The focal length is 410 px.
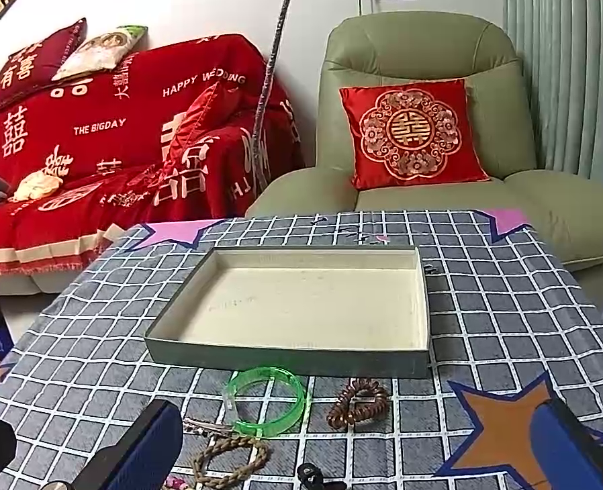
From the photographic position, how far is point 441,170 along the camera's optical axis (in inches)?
45.33

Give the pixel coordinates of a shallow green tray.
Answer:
[291, 354]

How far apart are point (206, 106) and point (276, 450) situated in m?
1.161

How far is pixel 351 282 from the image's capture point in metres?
0.522

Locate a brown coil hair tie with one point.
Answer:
(358, 403)

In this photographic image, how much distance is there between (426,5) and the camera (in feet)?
5.301

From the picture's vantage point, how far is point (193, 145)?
44.24 inches

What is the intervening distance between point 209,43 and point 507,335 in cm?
171.3

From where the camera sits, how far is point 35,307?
5.089 feet

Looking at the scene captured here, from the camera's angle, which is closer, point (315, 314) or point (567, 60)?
point (315, 314)

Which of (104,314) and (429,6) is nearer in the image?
(104,314)

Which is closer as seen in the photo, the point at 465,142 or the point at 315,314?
the point at 315,314

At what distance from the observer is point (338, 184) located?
1150mm

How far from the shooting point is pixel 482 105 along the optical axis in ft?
4.104

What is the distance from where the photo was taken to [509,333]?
1.303ft

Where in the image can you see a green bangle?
[268,396]

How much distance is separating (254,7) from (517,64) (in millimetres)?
1195

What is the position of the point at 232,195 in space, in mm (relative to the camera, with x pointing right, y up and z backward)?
(-192, 138, -1137)

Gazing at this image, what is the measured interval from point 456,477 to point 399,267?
1.028 feet

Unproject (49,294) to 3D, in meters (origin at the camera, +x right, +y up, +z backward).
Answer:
(-1.135, -0.186, -1.591)

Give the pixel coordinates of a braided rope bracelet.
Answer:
(230, 461)
